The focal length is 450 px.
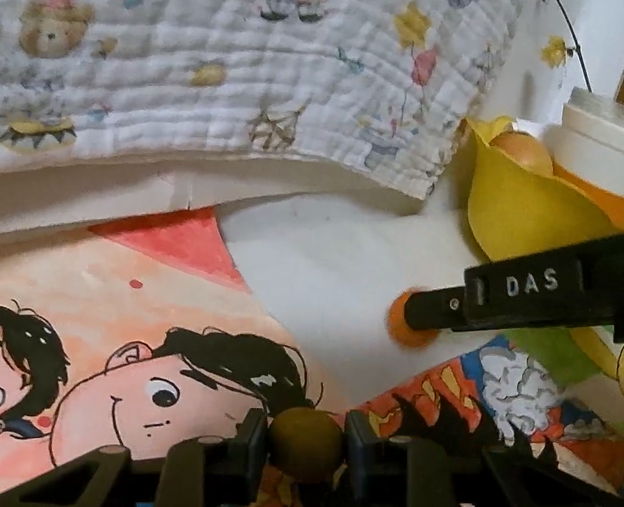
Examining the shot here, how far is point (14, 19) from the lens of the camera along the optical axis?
133 millimetres

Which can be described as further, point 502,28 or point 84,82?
point 502,28

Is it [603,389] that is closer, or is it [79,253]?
[79,253]

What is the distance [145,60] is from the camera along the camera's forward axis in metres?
0.184

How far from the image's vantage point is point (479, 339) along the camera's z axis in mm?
268

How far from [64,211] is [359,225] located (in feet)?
0.720

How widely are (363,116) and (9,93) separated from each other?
0.651 feet

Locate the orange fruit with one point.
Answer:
(403, 324)

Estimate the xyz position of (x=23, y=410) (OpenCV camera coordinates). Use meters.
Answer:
(-0.124, 0.063, 0.155)

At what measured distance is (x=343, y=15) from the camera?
225 mm

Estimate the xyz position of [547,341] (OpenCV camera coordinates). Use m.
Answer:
(0.168, 0.058, 0.283)

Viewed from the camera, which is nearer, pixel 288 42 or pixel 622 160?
pixel 288 42

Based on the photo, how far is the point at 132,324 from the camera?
0.214 m

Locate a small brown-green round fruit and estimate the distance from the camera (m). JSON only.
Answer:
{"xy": [306, 442], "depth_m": 0.129}

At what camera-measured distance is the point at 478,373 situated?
23.9 centimetres

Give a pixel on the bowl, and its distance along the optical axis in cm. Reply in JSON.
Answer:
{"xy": [514, 201], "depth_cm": 29.7}

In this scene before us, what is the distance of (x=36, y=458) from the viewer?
0.138m

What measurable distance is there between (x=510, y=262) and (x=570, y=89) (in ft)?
1.367

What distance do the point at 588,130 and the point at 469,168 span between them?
0.423 ft

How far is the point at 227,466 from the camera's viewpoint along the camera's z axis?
0.097 meters
